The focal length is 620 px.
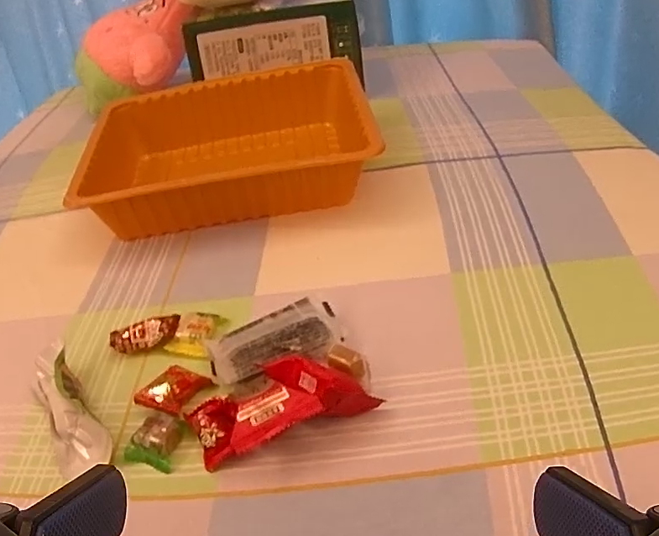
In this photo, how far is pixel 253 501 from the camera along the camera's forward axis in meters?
0.320

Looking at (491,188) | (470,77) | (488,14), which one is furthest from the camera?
(488,14)

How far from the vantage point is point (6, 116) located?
1355mm

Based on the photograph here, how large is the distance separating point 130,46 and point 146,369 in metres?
0.508

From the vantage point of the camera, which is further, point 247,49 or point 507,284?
point 247,49

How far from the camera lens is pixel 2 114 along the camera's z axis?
135.3cm

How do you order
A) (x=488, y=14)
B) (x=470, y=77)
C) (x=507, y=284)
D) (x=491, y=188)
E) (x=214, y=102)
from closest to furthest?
(x=507, y=284), (x=491, y=188), (x=214, y=102), (x=470, y=77), (x=488, y=14)

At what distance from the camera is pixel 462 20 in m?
0.990

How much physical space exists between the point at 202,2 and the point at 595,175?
475 millimetres

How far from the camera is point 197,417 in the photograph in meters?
0.349

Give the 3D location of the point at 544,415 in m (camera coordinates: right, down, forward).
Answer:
(0.124, 0.083, 0.342)

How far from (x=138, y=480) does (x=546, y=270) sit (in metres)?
0.317

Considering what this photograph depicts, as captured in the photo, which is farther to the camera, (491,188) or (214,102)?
(214,102)

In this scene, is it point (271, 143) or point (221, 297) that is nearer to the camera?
point (221, 297)

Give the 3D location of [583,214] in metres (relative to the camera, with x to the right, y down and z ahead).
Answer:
(0.214, -0.048, 0.502)

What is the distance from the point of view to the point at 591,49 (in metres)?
0.947

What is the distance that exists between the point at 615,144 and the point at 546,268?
233 mm

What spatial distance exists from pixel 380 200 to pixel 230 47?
0.294 meters

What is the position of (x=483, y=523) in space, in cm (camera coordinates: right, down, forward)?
(7.8, 12.8, 29.2)

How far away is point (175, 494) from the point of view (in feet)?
1.077

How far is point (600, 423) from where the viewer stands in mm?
331

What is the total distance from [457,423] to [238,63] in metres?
0.521

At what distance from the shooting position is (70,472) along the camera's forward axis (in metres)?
0.345
